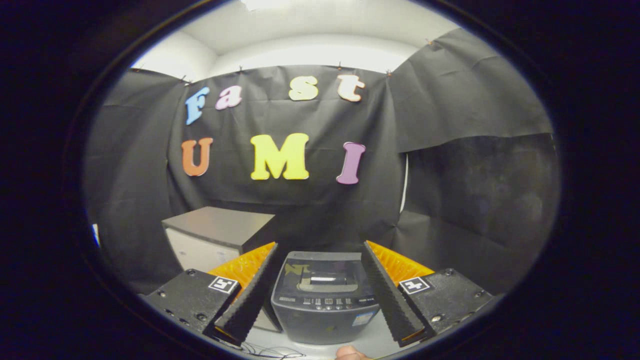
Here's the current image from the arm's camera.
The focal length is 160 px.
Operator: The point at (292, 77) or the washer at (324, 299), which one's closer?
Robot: the washer at (324, 299)
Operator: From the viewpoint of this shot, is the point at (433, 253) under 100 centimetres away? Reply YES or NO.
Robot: YES
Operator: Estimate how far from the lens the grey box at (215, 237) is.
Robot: 35.8 centimetres
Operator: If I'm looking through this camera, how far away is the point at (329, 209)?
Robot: 102.8 centimetres
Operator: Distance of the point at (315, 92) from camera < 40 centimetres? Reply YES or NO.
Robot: NO
